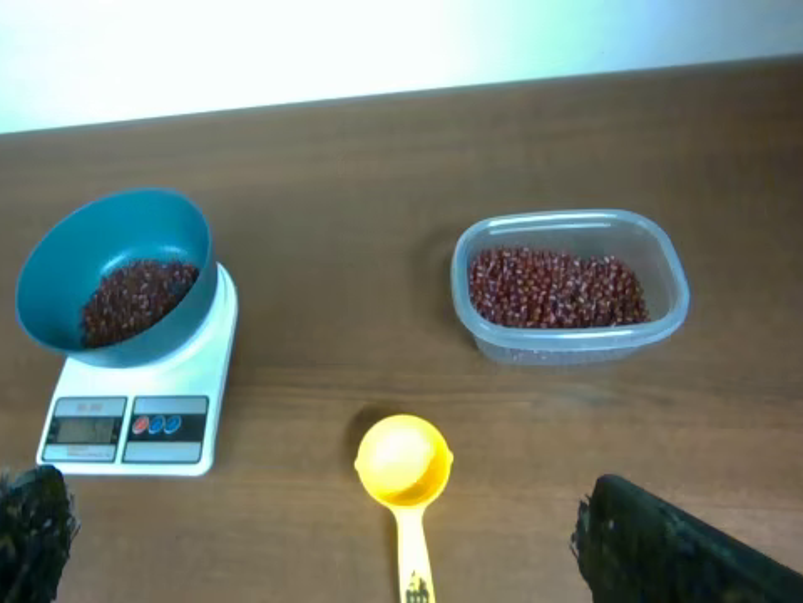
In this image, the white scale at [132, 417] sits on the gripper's left.
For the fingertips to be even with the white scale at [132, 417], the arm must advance 30 centimetres.
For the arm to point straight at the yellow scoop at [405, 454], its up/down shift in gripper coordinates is 19 centimetres down.
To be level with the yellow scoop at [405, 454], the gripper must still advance 24 centimetres.
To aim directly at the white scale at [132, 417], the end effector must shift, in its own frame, down.
